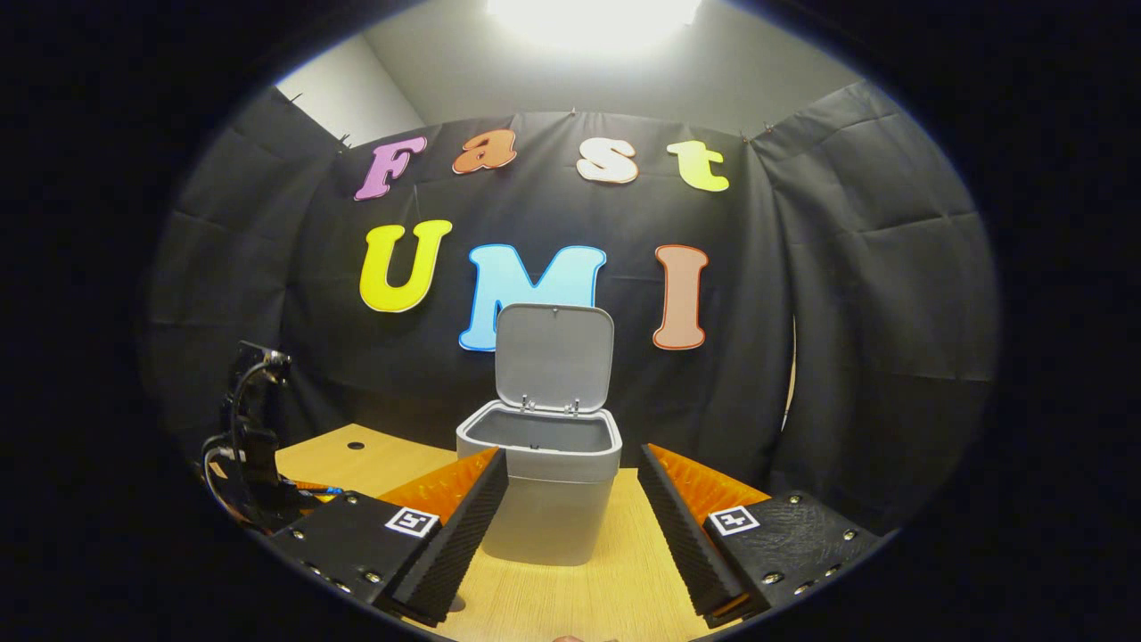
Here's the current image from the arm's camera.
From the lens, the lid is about 46 centimetres away.
